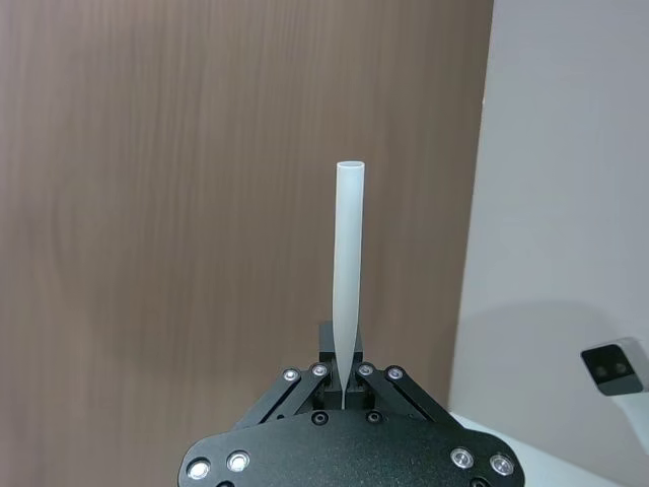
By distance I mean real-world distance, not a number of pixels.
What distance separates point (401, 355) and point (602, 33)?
1.905 ft

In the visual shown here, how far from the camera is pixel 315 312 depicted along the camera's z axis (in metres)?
0.493

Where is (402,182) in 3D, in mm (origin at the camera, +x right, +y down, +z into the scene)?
(117, -94, 596)

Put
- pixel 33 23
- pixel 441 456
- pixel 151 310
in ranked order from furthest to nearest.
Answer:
pixel 151 310 → pixel 33 23 → pixel 441 456

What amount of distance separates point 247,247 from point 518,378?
0.569 m

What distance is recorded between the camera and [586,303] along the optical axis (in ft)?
2.038

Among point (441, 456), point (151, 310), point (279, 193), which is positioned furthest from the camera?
point (279, 193)

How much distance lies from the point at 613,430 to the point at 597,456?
0.181 feet

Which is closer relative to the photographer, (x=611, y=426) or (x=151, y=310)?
(x=151, y=310)

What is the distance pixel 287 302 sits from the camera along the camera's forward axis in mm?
453

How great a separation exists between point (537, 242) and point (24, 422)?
708 millimetres

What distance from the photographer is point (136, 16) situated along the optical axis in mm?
289

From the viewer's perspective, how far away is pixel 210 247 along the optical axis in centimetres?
36.6

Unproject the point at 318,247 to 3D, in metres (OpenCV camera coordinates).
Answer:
(-0.006, 0.002, 0.480)

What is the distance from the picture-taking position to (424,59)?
1.937 feet

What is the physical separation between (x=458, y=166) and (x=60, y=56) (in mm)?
633

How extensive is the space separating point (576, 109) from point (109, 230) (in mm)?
671

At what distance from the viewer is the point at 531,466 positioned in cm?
67.5

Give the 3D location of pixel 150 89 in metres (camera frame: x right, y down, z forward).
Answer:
(-0.133, -0.120, 0.304)

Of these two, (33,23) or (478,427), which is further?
(478,427)

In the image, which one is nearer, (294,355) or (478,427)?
(294,355)

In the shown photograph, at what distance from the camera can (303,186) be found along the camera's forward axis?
1.460ft

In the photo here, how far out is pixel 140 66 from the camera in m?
0.296
